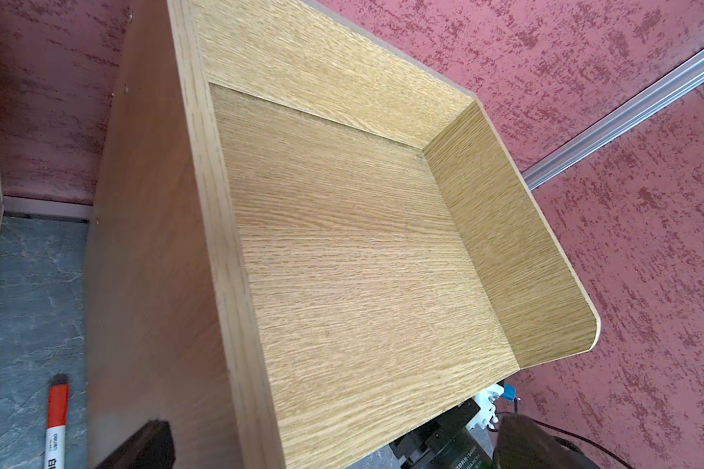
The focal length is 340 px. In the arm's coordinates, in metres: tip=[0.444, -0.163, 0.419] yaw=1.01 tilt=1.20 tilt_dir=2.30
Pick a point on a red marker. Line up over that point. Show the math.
Red marker: pixel (59, 384)
Where the gripper would land: (223, 464)
Offset right in the picture ~ -0.083 m
Offset up in the picture ~ 0.091 m
Picture right, in the arm's axes = (cos(yaw), sin(yaw)) = (cos(1.01), sin(1.01)) = (0.532, 0.847)
Picture up, in the arm's axes = (-sin(yaw), cos(yaw)) = (-0.847, 0.532)
Move = offset right * picture right + offset up * picture up = -0.083 * (0.532, 0.847) + 0.091 * (-0.847, 0.532) = (-0.121, -0.022) m
New position = tip + move = (0.444, -0.163) + (-0.121, -0.022) = (0.323, -0.185) m
Distance to move = sqrt((-0.121)**2 + (-0.022)**2) = 0.123 m
Lined up already (within 0.02 m)? 0.123 >= 0.02, so no
